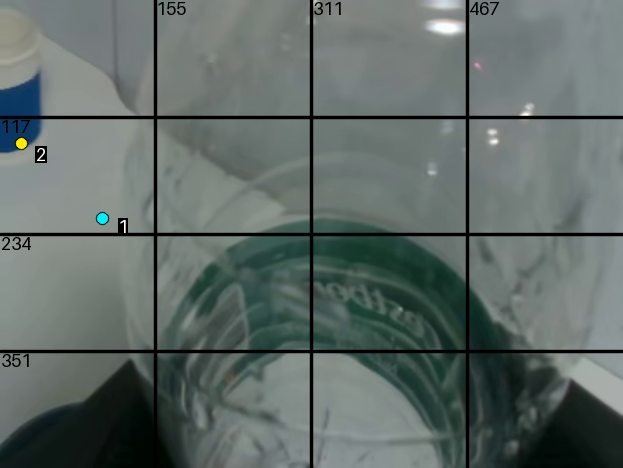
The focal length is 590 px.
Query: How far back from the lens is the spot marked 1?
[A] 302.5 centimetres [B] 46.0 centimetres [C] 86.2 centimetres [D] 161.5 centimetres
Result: B
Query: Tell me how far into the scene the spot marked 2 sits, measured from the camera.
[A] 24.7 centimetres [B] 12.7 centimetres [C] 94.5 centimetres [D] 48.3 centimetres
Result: D
